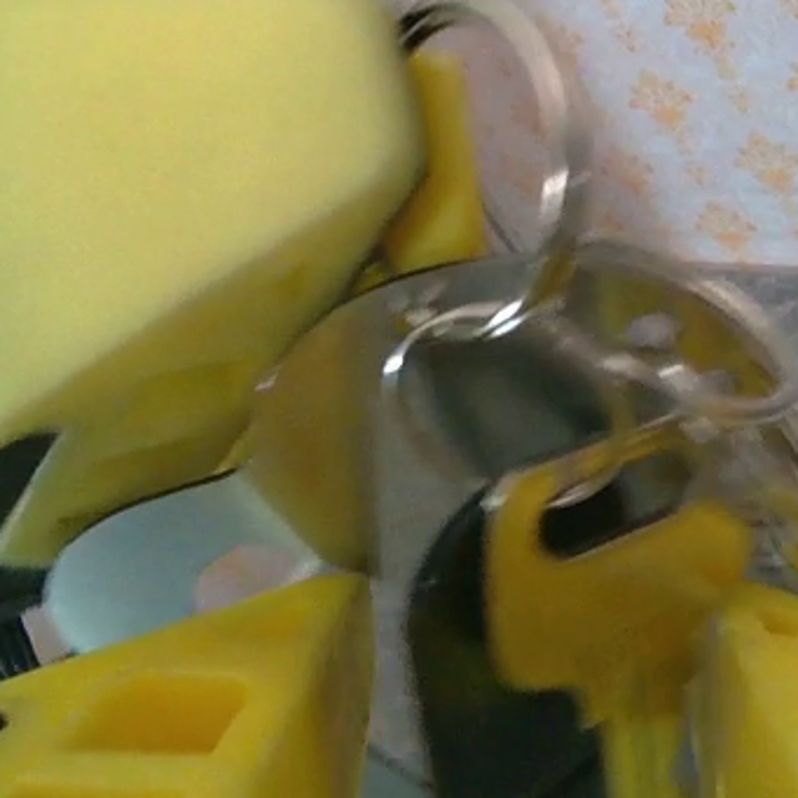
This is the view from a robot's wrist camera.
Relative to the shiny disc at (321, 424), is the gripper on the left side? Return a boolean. False
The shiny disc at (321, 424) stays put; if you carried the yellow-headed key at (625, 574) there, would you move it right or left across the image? left
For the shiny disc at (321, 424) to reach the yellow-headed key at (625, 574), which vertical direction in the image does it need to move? down
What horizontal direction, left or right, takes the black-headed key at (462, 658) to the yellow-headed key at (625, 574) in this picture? right
